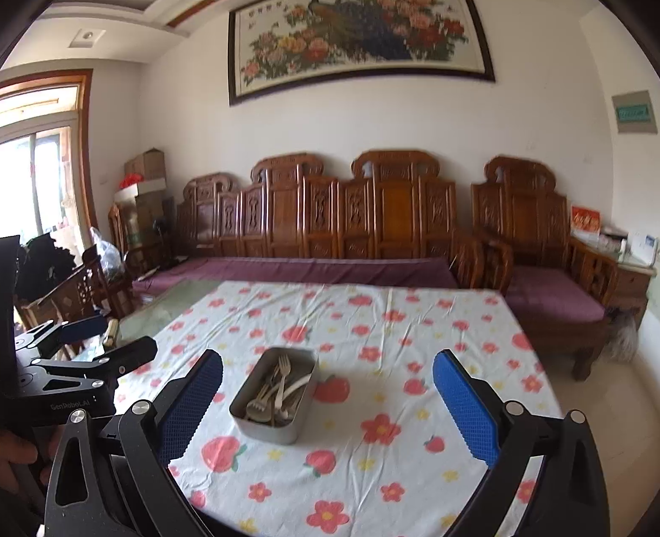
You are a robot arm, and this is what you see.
The 3D distance between pixel (276,163) and pixel (381,402) comes to 1.57m.
Between pixel (246,175) and pixel (381,402), the more distant from the lens is pixel (246,175).
In the comparison between pixel (435,173) and pixel (276,163), the closer to the camera is pixel (435,173).
Pixel (156,141) is at a depth of 1.83m.
A straight line from pixel (435,173) to pixel (437,176) would be 0.02m long.
Pixel (365,154) is at a depth of 1.43m.
From where the picture was taken, pixel (437,176) is about 1.34m away.
